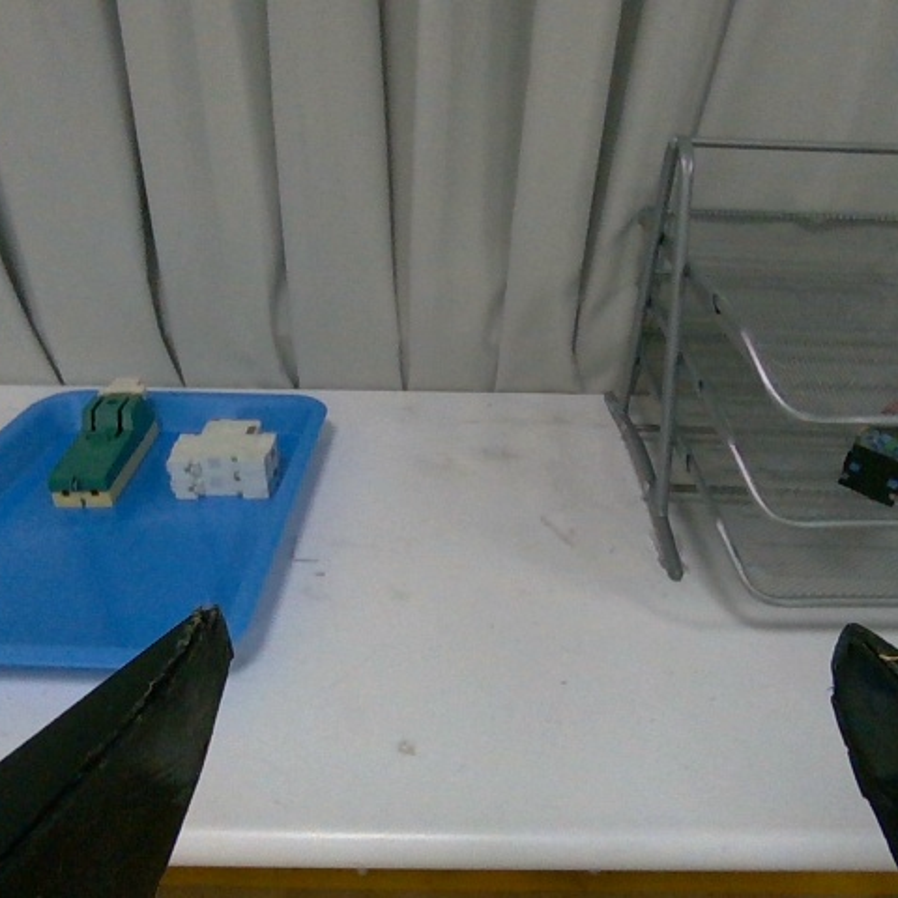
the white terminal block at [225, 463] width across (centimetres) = 8.4
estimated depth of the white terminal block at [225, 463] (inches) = 22.7
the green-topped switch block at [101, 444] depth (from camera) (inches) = 23.7
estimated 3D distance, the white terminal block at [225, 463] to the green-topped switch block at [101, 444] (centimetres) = 11.1
